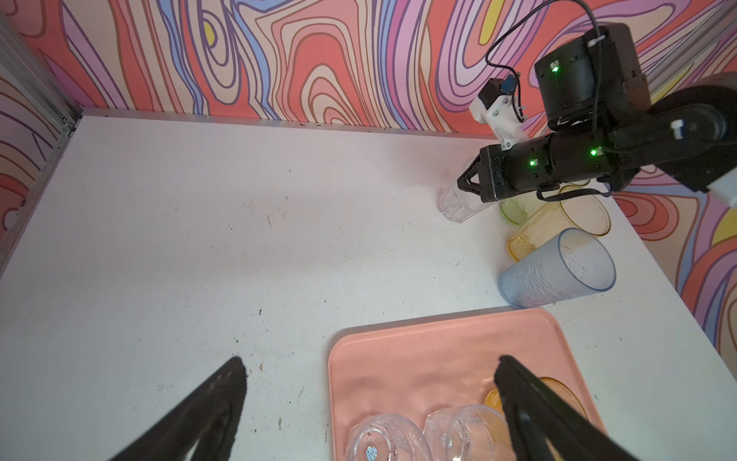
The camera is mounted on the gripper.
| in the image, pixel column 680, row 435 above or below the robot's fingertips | below |
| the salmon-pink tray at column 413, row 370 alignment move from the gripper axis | 6.0 centimetres to the right and 23.9 centimetres down |
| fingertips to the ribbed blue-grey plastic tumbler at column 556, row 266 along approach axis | 21.3 centimetres |
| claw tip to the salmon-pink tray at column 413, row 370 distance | 30.0 centimetres |
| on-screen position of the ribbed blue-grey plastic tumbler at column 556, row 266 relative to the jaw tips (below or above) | above |
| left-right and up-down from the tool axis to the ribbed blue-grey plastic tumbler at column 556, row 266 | 24.1 centimetres to the right and 10.6 centimetres down |
